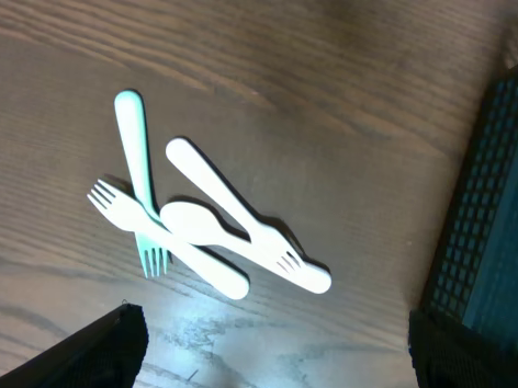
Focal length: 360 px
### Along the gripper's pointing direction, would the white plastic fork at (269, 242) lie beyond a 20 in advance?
no

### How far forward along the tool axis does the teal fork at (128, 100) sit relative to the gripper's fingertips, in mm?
About 237 mm.

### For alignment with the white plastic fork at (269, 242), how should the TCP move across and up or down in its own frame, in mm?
Go 3 mm to the left and 95 mm down.

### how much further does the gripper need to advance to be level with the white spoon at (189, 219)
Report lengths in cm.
About 19.6 cm, forward only.

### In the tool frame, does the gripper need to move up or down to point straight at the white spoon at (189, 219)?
In the end effector's frame, the vertical direction toward the white spoon at (189, 219) is down.

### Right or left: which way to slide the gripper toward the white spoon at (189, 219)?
Left, that's it.

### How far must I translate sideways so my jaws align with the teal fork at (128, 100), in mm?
Roughly 123 mm to the left.

